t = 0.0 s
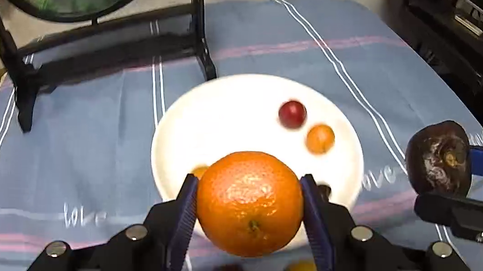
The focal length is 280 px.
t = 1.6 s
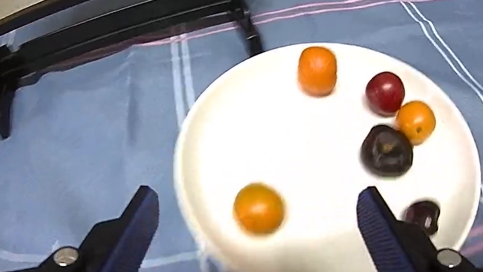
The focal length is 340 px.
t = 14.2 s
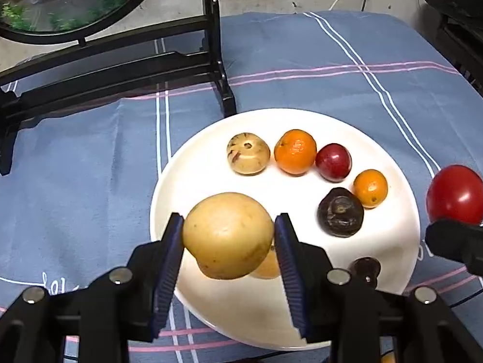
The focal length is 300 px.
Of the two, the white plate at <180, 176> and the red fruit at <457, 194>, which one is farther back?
The white plate is the more distant one.
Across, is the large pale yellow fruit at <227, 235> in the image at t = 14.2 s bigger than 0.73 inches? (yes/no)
Yes.
